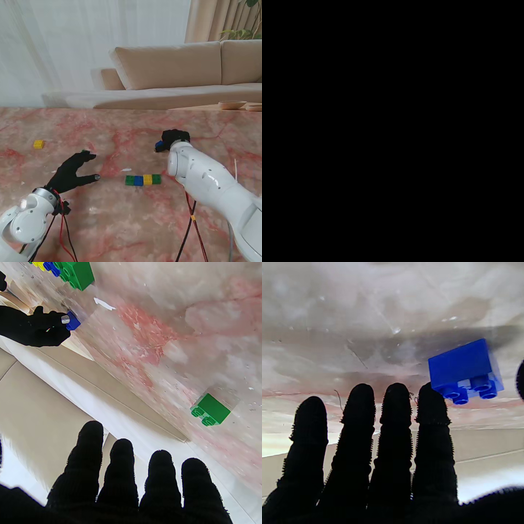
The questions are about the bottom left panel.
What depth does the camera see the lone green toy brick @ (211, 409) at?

Somewhere near 233 mm.

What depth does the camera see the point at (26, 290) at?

Somewhere near 460 mm.

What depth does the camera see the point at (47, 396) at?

Somewhere near 570 mm.

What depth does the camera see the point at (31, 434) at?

Somewhere near 526 mm.

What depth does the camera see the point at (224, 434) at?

Somewhere near 305 mm.

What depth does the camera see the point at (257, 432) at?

Somewhere near 228 mm.

